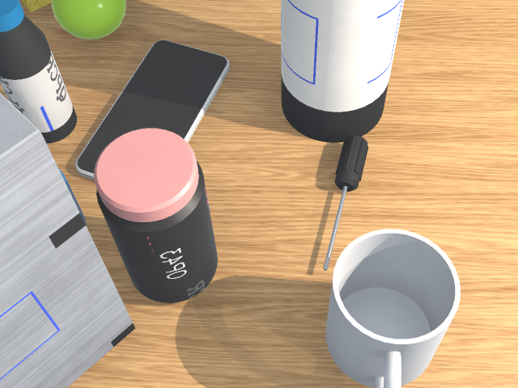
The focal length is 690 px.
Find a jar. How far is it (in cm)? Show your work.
Pixel: (158, 213)
Opposite edges: (111, 235), (206, 195)
Span in the image = √((206 - 111)² + (235 - 195)²) = 103 px
Real span ≈ 6.4 cm
Depth = focal length × real span / span in the image = 690 × 6.4 / 103 = 42.9 cm
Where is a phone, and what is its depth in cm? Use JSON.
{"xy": [160, 97], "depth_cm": 59.6}
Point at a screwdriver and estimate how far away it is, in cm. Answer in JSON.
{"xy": [348, 176], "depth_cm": 53.3}
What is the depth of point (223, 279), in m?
0.511
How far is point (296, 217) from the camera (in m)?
0.537
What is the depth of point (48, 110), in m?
0.552
